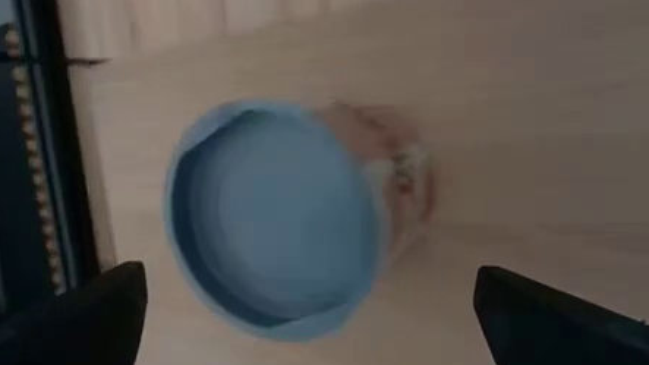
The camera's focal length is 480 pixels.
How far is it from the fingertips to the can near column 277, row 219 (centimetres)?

~2.2 centimetres

